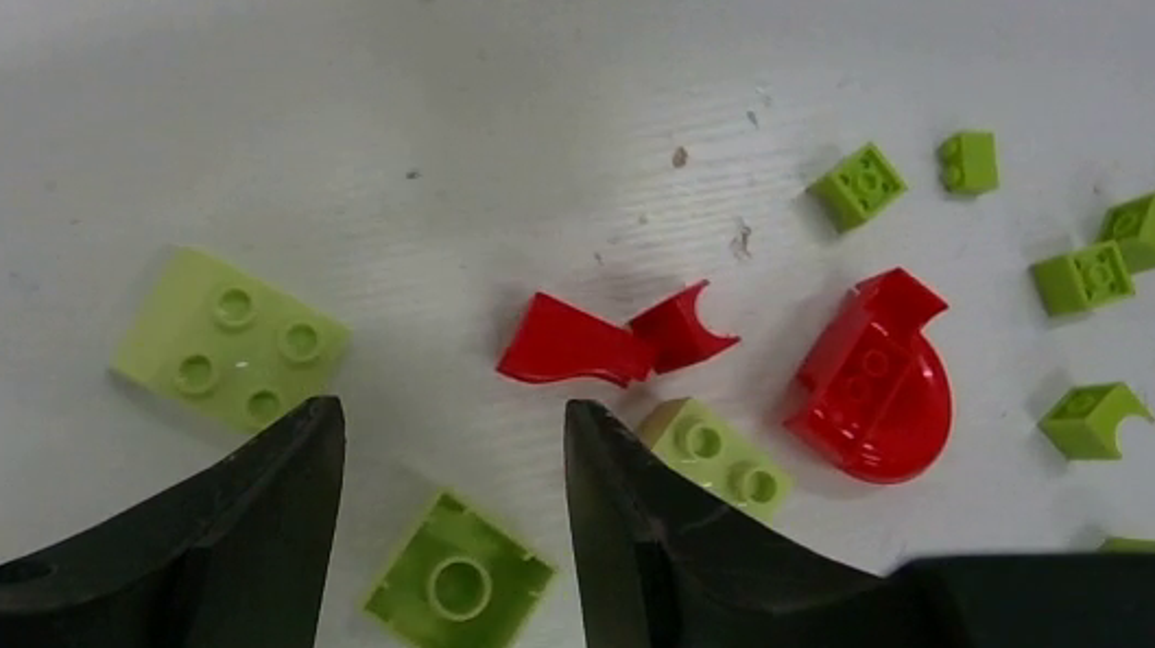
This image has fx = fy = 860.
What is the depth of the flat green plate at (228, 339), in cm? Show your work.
Real size ~ 3.0 cm
Opposite edges: (200, 413), (264, 284)
Size in pixels = sqrt((264 - 200)**2 + (413 - 284)**2) = 144 px
Depth = focal length * real size / size in pixels = 860 * 3.0 / 144 = 17.9 cm
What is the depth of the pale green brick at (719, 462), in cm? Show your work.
Real size ~ 3.5 cm
Opposite edges: (656, 411), (778, 510)
Size in pixels = sqrt((778 - 656)**2 + (510 - 411)**2) = 157 px
Depth = focal length * real size / size in pixels = 860 * 3.5 / 157 = 19.2 cm
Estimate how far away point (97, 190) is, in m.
0.203
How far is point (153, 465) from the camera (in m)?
0.195
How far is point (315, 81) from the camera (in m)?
0.215
